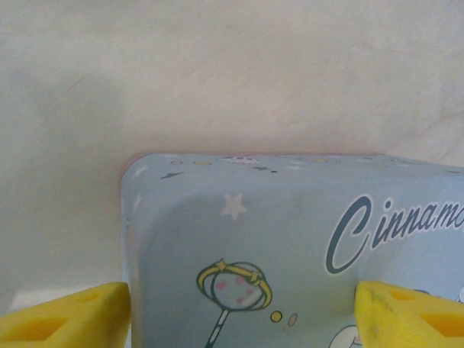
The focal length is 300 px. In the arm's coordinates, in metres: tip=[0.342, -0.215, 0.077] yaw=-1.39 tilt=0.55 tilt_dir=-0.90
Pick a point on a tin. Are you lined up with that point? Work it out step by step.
Tin: at (267, 230)
Where the gripper would land: (242, 297)
Error right in the image ≈ -0.001 m
Error up in the image ≈ 0.027 m
Image right, in the arm's axes = (cos(yaw), sin(yaw)) = (cos(-1.39), sin(-1.39)) = (0.180, -0.984)
Image up, in the arm's axes = (-sin(yaw), cos(yaw)) = (0.984, 0.180)
Move = error right × image right + error up × image up = -0.001 × (0.180, -0.984) + 0.027 × (0.984, 0.180) = (0.026, 0.006) m
Goal = tip + move = (0.342, -0.215) + (0.026, 0.006) = (0.368, -0.209) m
Distance to move = √(0.026² + 0.006²) = 0.027 m
Lined up (within 0.02 m)? 0.027 ≥ 0.02, so no
